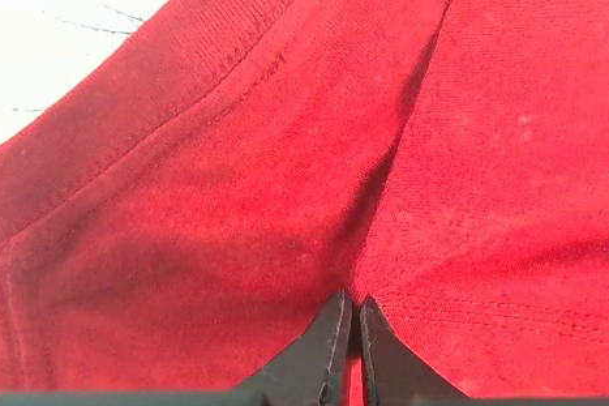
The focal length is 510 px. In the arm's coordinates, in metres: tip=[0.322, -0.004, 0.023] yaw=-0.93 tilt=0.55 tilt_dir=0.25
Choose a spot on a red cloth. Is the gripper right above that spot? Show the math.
Red cloth: at (511, 135)
Going straight down, the gripper lands at: (352, 306)
Error right in the picture ≈ 0.043 m
Error up in the picture ≈ 0.049 m
Picture right, in the arm's axes = (cos(yaw), sin(yaw)) = (cos(-0.93), sin(-0.93)) = (0.598, -0.802)
Picture up, in the arm's axes = (-sin(yaw), cos(yaw)) = (0.802, 0.598)
Move = error right · picture right + error up · picture up = 0.043 · (0.598, -0.802) + 0.049 · (0.802, 0.598) = (0.065, -0.005) m
New position = tip + move = (0.322, -0.004) + (0.065, -0.005) = (0.387, -0.009) m
Length of the move = √(0.065² + (-0.005)²) = 0.065 m
Lined up (within 0.02 m)? 0.065 ≥ 0.02, so no
